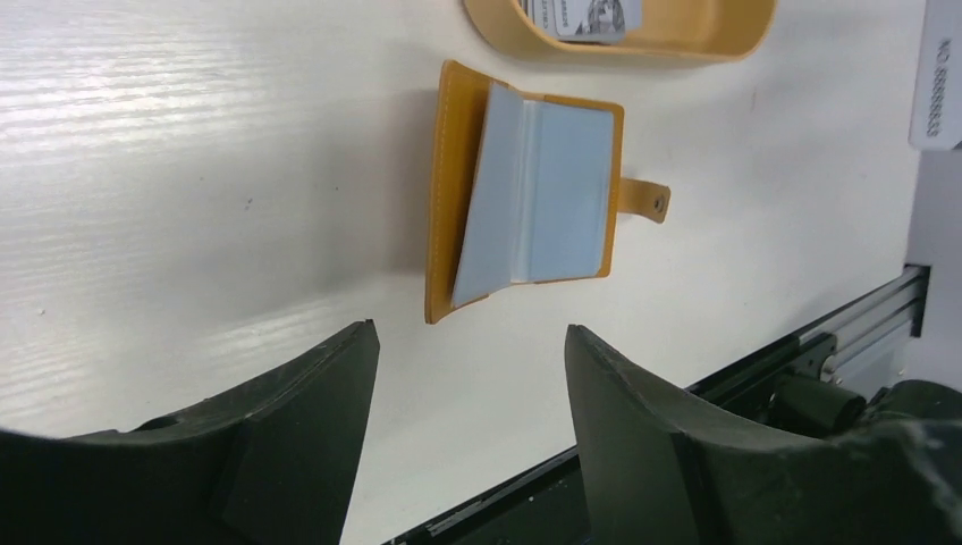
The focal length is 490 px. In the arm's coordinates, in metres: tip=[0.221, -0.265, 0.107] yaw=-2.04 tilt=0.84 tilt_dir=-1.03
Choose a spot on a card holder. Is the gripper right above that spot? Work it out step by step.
Card holder: pixel (506, 237)
Going straight down, the gripper lands at: (371, 275)
Error right in the picture ≈ 0.067 m
Error up in the picture ≈ 0.015 m
Picture right, in the arm's axes = (cos(yaw), sin(yaw)) = (cos(-2.04), sin(-2.04)) = (-0.452, -0.892)
Picture up, in the arm's axes = (-sin(yaw), cos(yaw)) = (0.892, -0.452)
Move = error right · picture right + error up · picture up = 0.067 · (-0.452, -0.892) + 0.015 · (0.892, -0.452) = (-0.017, -0.067) m
Goal = tip + move = (0.221, -0.265) + (-0.017, -0.067) = (0.204, -0.332) m
Distance to move = √((-0.017)² + (-0.067)²) = 0.069 m
Lined up (within 0.02 m)? 0.069 ≥ 0.02, so no
